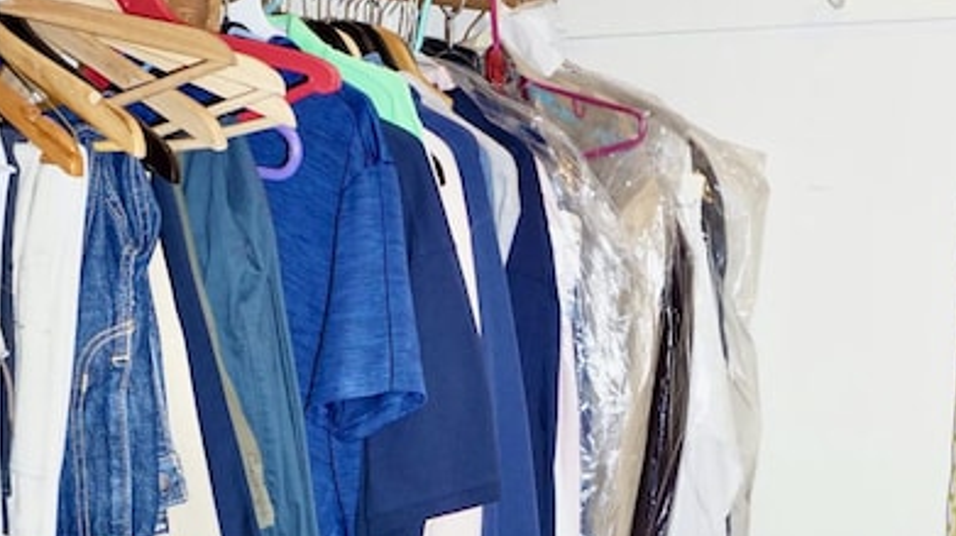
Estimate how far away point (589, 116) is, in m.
2.045
